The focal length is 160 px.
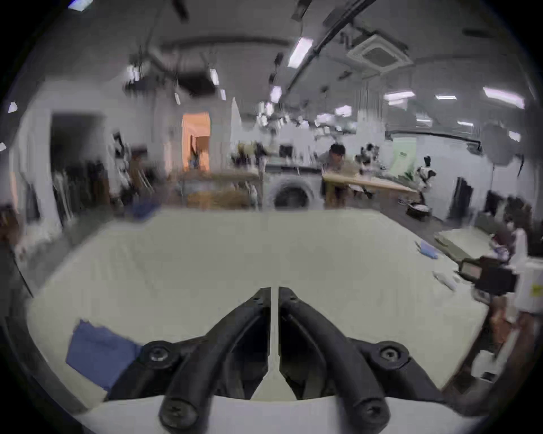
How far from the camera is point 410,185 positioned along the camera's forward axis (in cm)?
349.2

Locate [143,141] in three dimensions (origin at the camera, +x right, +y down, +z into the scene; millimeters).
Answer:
(-4379, -2607, 3936)

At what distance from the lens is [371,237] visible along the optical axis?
30.24 inches

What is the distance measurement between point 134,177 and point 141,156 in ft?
3.598

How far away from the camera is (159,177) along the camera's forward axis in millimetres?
4835

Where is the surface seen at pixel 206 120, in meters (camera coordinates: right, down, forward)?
(-2.462, -3.670, 5.065)

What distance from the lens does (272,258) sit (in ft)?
1.919

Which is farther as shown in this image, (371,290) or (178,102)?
(178,102)

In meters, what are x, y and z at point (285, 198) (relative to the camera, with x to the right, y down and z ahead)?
(0.132, -0.187, 1.574)

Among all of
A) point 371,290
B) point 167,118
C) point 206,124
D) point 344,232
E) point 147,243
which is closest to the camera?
point 371,290

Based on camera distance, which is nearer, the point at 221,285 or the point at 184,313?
the point at 184,313

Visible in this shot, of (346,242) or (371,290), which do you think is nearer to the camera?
(371,290)

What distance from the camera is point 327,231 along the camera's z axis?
815 millimetres

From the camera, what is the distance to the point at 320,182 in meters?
1.530

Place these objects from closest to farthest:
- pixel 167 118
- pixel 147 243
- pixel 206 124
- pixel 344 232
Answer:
pixel 147 243 < pixel 344 232 < pixel 167 118 < pixel 206 124

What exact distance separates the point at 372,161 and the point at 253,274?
4.522m

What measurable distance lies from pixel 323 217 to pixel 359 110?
282.78 inches

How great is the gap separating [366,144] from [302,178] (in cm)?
596.6

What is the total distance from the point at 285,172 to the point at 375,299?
126.3 cm

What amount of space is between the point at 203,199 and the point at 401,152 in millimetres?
5657

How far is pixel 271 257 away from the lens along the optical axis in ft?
1.918

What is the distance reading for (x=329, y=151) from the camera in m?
2.162

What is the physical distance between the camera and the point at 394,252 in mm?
621
